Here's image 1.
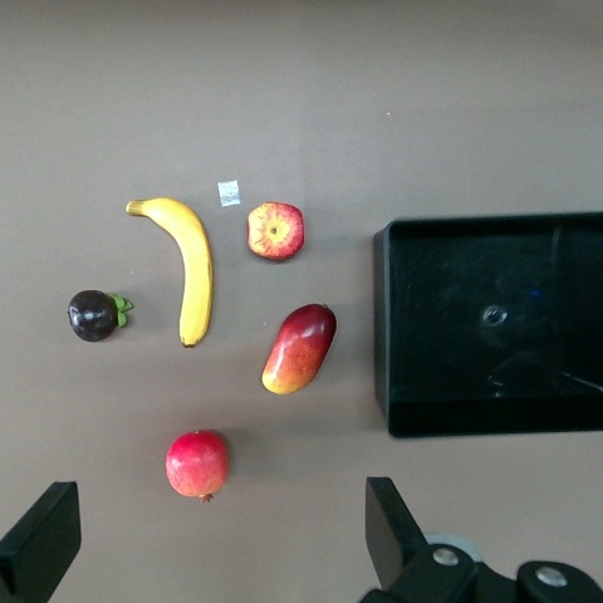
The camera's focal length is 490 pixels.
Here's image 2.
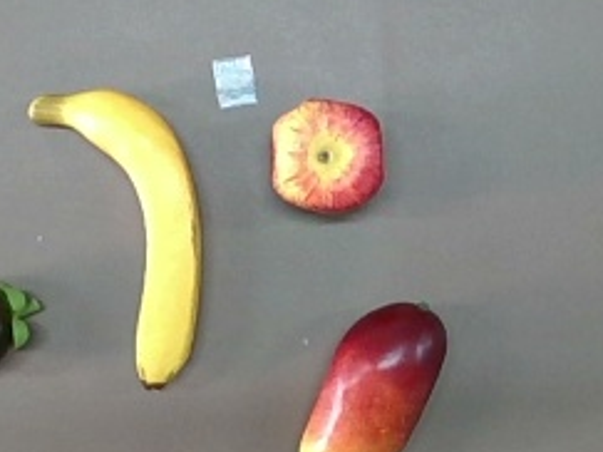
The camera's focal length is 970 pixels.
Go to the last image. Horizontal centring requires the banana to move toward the right.
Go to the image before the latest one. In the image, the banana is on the left.
